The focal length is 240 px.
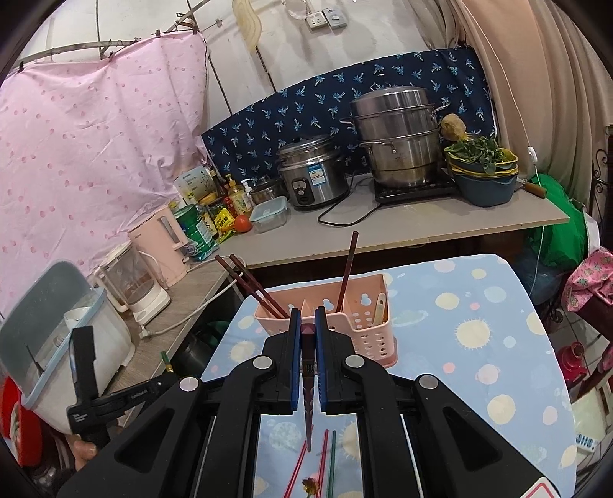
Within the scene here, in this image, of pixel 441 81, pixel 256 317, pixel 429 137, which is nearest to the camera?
pixel 256 317

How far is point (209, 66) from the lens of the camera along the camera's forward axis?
3.012 feet

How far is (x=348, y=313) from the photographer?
13.44 inches

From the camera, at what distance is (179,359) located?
0.601 m

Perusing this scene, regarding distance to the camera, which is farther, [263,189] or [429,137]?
[263,189]

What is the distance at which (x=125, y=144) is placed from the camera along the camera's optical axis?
67.1 centimetres

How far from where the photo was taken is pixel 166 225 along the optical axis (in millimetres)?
691

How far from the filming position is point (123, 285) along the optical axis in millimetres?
552

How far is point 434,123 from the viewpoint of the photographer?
567 mm

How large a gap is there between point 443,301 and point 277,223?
0.640 m

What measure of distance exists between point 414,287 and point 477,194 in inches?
14.27

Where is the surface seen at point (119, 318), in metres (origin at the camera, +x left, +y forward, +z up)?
(0.475, 0.444, -0.154)

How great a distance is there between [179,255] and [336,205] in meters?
0.600

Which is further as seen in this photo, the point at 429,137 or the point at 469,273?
the point at 429,137

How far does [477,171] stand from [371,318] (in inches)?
19.38

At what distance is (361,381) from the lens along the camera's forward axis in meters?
0.068

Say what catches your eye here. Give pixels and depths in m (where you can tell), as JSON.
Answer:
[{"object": "steamer pot", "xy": [399, 142], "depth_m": 0.596}, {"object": "dark red chopstick", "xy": [308, 383]}, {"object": "pink basket", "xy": [368, 326]}, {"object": "pale utensil", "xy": [379, 310], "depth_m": 0.329}, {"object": "rice cooker", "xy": [310, 176], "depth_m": 0.817}]

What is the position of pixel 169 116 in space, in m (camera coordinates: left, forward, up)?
(0.655, 0.835, 0.666)
